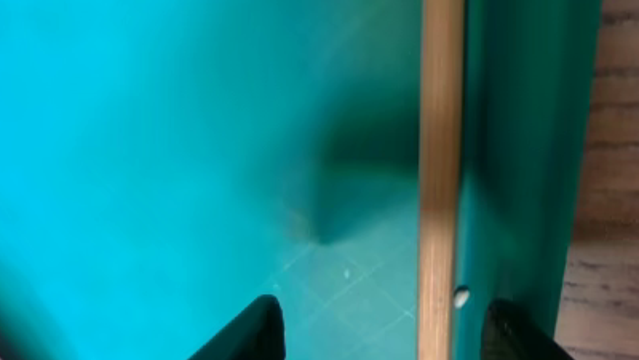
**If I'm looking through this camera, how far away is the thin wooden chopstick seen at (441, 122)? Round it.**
Estimated at 9 centimeters.

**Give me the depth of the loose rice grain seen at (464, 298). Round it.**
I'd say 11 centimeters.

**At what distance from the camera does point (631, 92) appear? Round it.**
Estimated at 8 centimeters.

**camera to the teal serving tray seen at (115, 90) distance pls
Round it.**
The camera is 11 centimeters from the teal serving tray seen at (115, 90).

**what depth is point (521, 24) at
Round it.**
Roughly 8 centimeters from the viewpoint.

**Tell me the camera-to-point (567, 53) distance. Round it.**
Maybe 8 centimeters.

